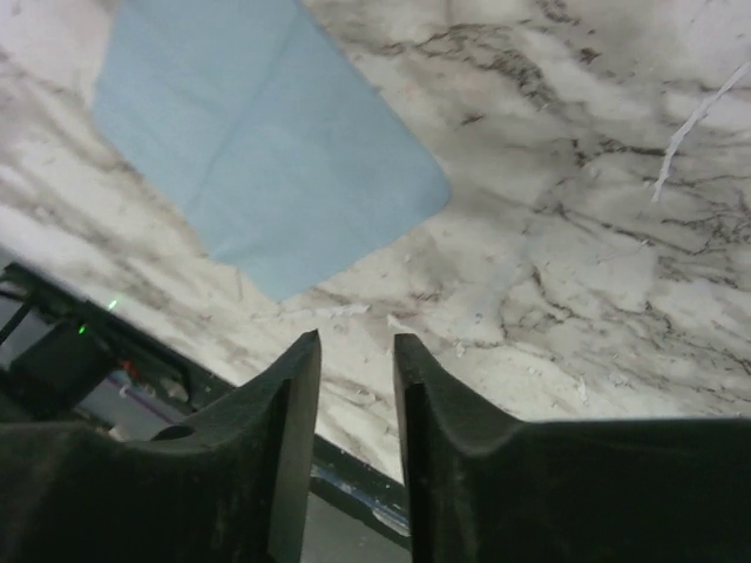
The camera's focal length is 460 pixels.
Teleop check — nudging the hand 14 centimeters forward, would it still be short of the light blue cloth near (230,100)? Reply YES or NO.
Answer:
NO
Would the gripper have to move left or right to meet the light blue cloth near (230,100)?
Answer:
left
